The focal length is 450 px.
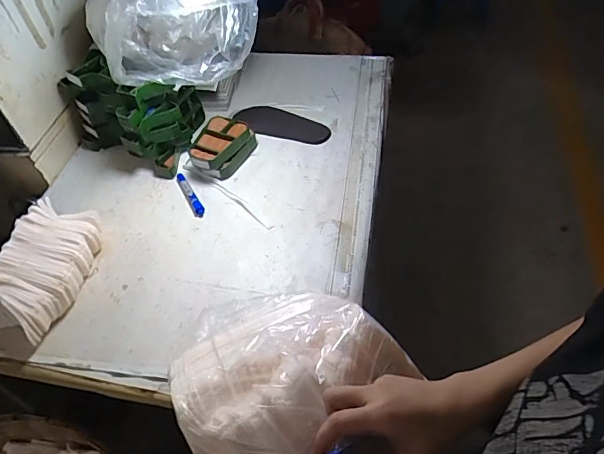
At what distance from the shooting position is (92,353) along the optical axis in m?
0.763

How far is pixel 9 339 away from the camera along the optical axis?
79.2 cm

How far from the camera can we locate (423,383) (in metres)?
0.446

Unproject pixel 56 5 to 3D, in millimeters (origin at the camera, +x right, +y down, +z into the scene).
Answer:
(-567, -512, 1044)

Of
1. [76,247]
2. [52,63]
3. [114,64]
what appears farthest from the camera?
[52,63]

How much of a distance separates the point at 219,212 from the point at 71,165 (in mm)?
418

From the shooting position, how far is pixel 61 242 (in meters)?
0.836

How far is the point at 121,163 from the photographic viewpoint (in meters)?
1.082

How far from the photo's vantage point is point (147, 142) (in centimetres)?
101.3

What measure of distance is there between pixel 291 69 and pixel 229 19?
40.0cm

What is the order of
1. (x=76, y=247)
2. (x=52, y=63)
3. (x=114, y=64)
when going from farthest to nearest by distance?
(x=52, y=63), (x=114, y=64), (x=76, y=247)

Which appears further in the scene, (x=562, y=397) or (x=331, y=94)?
(x=331, y=94)

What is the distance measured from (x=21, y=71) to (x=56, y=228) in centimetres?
36.2

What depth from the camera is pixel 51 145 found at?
1.013 m

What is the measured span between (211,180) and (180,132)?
150 mm

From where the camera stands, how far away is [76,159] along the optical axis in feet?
3.592

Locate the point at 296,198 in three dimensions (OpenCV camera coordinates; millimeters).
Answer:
(-11, -60, 958)

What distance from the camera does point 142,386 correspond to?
71.5 cm

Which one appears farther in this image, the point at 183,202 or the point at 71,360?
the point at 183,202

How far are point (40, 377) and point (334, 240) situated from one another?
564mm

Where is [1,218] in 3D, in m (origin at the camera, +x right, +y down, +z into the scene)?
(-0.767, -0.023, 1.155)

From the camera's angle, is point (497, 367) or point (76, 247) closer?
point (497, 367)

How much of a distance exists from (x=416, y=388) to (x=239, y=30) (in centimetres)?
74.4
